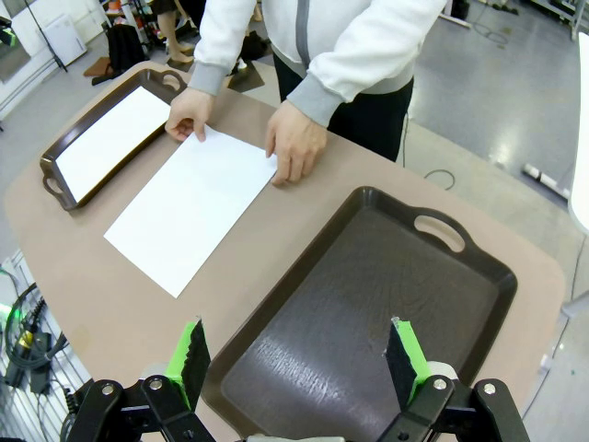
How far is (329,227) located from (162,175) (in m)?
0.314

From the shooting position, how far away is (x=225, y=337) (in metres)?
0.430

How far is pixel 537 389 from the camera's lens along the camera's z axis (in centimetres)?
97.2

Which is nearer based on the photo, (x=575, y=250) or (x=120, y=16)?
(x=575, y=250)

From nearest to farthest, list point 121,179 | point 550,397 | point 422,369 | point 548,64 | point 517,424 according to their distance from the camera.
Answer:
point 517,424, point 422,369, point 121,179, point 550,397, point 548,64

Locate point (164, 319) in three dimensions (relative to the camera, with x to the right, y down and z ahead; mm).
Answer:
(-179, 127, 449)

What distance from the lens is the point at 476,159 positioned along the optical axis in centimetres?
155.3

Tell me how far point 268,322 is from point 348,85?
1.144 ft

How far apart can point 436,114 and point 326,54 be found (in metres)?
1.617

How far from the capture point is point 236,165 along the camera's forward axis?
1.805 feet

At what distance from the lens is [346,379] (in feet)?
1.273

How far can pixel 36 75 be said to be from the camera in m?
2.470

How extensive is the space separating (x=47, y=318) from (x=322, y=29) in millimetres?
816

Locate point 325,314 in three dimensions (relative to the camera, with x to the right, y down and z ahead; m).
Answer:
(0.048, 0.110, 0.434)

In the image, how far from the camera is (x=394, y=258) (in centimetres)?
45.3

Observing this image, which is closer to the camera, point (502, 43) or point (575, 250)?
point (575, 250)

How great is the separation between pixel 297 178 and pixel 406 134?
57.41 inches

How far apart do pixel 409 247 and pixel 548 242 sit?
4.328ft

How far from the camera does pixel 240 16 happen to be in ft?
1.698

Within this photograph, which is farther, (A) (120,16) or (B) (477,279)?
(A) (120,16)

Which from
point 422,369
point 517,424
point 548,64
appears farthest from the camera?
point 548,64

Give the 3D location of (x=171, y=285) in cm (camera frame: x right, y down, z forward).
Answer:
(-17.1, 8.0, 46.5)

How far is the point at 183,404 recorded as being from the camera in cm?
8.4
